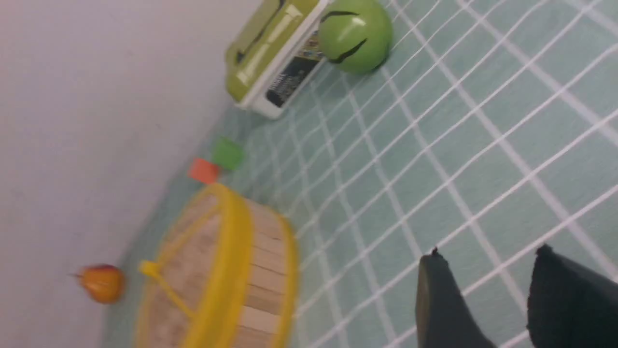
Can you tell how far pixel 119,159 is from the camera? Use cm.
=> approximately 89.5 cm
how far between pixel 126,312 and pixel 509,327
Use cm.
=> approximately 78.6 cm
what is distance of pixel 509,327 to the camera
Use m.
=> approximately 0.241 m
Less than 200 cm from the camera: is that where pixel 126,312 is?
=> yes
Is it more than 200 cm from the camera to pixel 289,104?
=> no
